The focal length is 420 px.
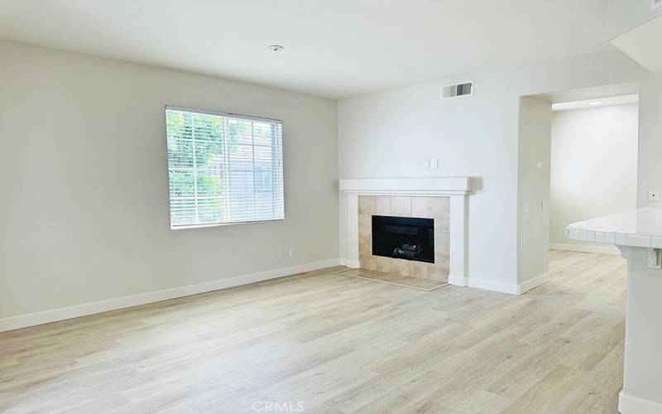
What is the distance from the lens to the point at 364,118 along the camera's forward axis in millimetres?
6438

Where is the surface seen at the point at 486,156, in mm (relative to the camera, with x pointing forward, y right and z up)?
(5141, 1887, 616)

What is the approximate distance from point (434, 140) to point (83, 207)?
4192 mm

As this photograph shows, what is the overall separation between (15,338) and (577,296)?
18.5ft

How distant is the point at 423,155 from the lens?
5.78 meters

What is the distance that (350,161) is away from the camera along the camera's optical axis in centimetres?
670

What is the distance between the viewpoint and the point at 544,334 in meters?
3.60

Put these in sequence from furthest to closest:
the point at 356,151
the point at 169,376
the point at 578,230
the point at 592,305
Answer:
the point at 356,151 → the point at 592,305 → the point at 169,376 → the point at 578,230

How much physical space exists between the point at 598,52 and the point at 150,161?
4855 mm

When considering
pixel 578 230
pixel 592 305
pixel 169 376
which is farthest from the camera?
pixel 592 305

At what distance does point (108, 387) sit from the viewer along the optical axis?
9.00 feet

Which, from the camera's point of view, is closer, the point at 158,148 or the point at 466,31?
the point at 466,31

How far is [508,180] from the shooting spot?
496 centimetres

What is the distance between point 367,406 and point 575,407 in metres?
1.18

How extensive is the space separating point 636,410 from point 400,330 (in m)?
1.76

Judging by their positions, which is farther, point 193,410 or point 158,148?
point 158,148

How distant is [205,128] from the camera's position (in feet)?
16.9

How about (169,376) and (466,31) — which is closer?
(169,376)

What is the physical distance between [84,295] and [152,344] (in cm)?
132

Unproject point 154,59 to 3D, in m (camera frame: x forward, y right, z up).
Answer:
(4.43, -1.84, 1.54)

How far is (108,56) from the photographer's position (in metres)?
4.33

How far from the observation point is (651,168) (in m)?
3.93

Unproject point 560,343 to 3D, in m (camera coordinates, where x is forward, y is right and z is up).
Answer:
(3.42, 1.85, -1.09)
